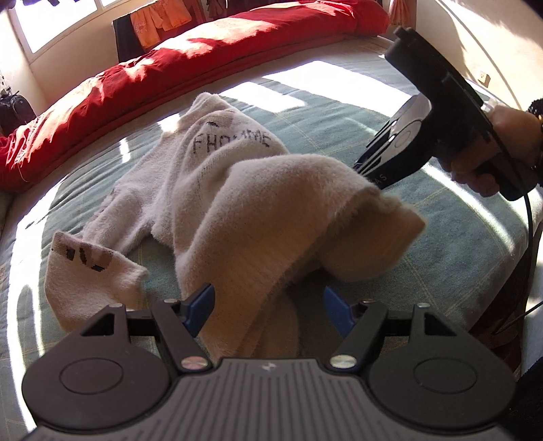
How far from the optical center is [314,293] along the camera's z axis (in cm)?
27.2

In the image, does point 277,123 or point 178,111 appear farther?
point 178,111

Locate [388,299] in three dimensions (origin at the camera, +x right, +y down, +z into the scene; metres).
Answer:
(0.136, 0.081, 0.255)

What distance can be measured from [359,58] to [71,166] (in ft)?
3.22

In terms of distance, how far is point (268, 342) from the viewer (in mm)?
233

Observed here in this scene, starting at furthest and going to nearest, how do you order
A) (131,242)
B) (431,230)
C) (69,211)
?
(69,211)
(131,242)
(431,230)

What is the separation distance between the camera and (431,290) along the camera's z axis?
0.807ft

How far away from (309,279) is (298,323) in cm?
5.3

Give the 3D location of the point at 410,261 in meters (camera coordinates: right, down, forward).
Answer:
(0.175, 0.041, 0.273)

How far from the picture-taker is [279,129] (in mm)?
466

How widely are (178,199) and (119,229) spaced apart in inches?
5.59

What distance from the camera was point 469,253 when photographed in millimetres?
258

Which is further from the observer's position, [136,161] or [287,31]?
[287,31]

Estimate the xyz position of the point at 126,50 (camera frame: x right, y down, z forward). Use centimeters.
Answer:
(-95.2, -119.3, 116.9)

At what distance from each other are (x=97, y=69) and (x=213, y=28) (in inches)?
61.84

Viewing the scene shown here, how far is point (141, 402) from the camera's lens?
0.140 ft

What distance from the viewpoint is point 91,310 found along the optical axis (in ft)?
0.88

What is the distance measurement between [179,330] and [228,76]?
795 mm

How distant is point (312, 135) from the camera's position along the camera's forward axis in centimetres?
43.6

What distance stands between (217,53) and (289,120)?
16.28 inches

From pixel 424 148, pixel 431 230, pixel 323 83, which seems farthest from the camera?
pixel 323 83

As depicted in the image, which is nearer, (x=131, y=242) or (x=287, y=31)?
(x=131, y=242)

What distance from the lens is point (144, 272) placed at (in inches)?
11.87
